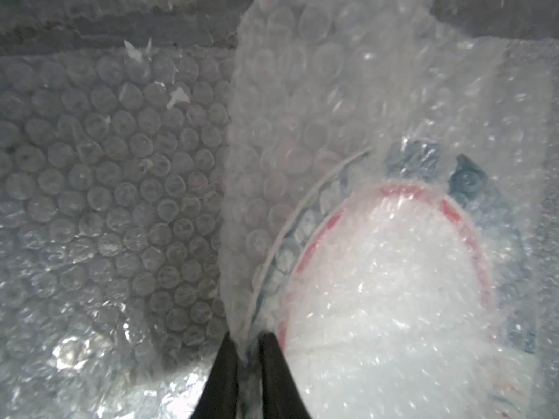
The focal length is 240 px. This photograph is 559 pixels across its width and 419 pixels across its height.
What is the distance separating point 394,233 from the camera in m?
0.11

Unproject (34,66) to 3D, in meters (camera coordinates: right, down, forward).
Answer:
(-0.086, -0.047, 0.074)

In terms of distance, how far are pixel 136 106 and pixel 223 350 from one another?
3.58 inches

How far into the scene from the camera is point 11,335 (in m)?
0.07

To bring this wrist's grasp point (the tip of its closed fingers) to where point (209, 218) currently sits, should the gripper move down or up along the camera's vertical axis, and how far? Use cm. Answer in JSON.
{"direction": "up", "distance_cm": 4.7}

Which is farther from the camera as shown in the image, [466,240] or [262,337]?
[466,240]

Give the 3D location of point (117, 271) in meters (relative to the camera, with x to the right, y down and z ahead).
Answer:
(-0.066, 0.024, 0.089)

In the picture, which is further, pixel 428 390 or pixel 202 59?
pixel 428 390

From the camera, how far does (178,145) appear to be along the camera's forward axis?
0.308ft

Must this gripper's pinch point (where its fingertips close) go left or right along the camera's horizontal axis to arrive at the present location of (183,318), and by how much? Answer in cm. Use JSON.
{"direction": "left", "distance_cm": 3.4}

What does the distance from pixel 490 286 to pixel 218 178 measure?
146 millimetres

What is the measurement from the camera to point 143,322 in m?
0.09

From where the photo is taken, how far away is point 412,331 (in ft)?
0.39

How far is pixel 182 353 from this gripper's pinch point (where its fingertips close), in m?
0.04

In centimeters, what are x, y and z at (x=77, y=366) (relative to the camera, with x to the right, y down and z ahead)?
(-8.0, 5.8, 8.4)

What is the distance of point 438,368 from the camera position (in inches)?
4.97

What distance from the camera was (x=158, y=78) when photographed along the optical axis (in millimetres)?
89

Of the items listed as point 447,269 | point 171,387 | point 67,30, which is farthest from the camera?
point 447,269

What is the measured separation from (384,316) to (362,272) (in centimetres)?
2.4

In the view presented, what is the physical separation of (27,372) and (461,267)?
189mm

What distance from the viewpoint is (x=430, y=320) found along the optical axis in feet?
0.40

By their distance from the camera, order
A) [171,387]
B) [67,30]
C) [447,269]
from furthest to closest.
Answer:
[447,269] → [171,387] → [67,30]

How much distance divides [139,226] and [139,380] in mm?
62

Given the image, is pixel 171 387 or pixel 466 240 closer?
pixel 171 387

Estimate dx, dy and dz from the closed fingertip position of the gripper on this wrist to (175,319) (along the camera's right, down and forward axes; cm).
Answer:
(-3.7, -0.5, 0.5)

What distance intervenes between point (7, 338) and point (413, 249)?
164 mm

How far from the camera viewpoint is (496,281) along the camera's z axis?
133 millimetres
